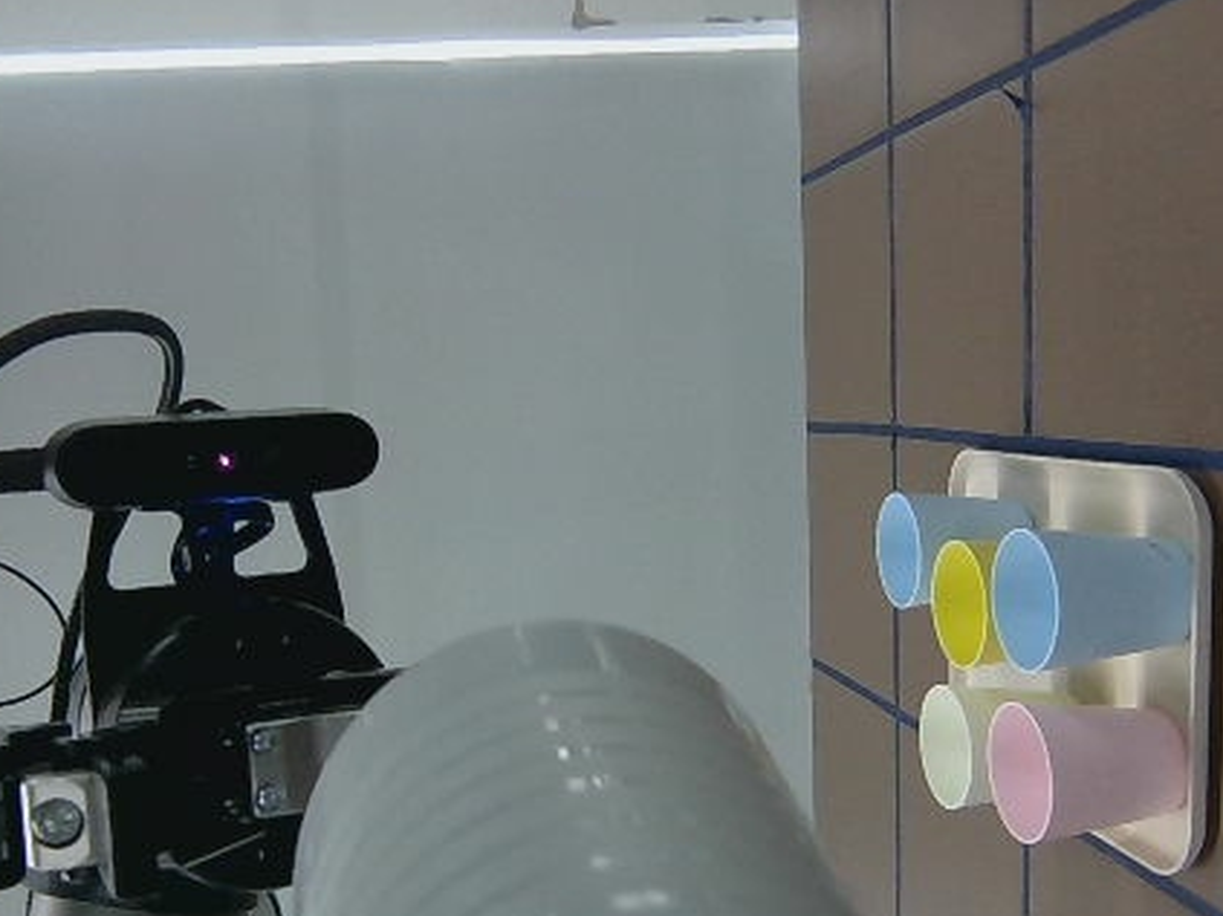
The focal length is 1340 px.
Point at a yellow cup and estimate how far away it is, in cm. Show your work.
Position in the image: (964, 564)
Edge pixels: (961, 540), (971, 664)
Span in the image = √((971 - 961)² + (664 - 540)²) = 124 px
Real span ≈ 7.3 cm
Distance from the camera = focal length × real span / span in the image = 1340 × 7.3 / 124 = 78.9 cm
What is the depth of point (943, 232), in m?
0.986
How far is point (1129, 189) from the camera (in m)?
0.737
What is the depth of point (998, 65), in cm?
88.1
